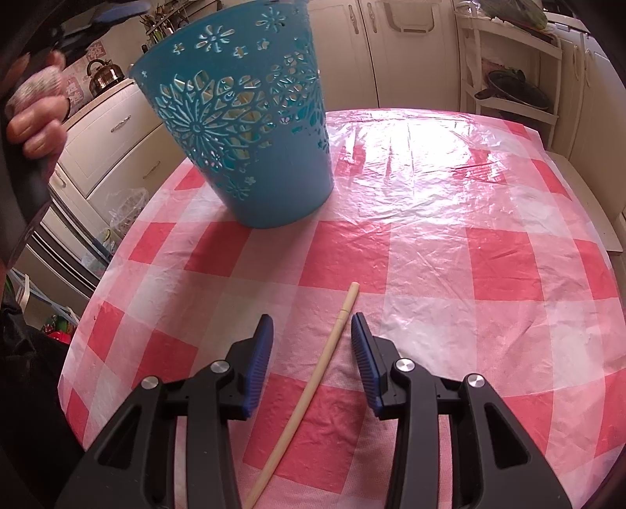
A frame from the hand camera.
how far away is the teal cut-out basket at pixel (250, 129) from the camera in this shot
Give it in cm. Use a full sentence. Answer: Seen from the camera, the teal cut-out basket at pixel (250, 129) lies at a depth of 11.8 centimeters.
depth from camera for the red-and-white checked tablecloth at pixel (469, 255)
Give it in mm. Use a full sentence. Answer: The z-distance from the camera to the red-and-white checked tablecloth at pixel (469, 255) is 133 millimeters.
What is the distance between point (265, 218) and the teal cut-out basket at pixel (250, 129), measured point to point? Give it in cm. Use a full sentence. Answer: The vector from point (265, 218) to the teal cut-out basket at pixel (250, 129) has a length of 7.6 centimeters.
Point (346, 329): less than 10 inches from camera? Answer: yes
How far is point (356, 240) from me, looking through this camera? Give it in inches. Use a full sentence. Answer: From where the picture was taken, point (356, 240) is about 6.4 inches away.
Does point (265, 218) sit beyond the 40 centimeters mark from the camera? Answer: no
